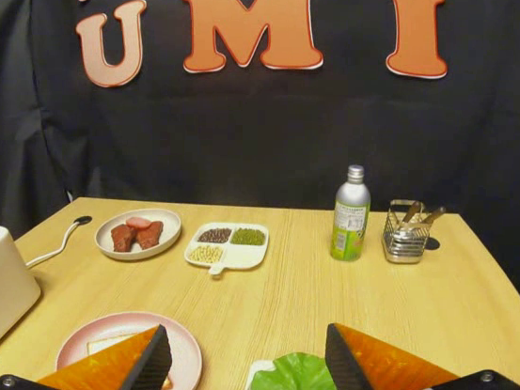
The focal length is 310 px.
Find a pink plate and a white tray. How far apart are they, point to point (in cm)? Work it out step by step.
Pink plate: at (123, 322), depth ≈ 40.4 cm
White tray: at (240, 255), depth ≈ 59.1 cm
Difference in the image plane ≈ 19.3 cm
Depth difference = 59.1 - 40.4 = 18.7 cm
Distance = √(difference in the image plane² + depth difference²) = √(19.3² + 18.7²) = 26.9 cm
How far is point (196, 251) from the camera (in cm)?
61.1
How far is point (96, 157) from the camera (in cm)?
106.3
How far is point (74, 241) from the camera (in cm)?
67.3
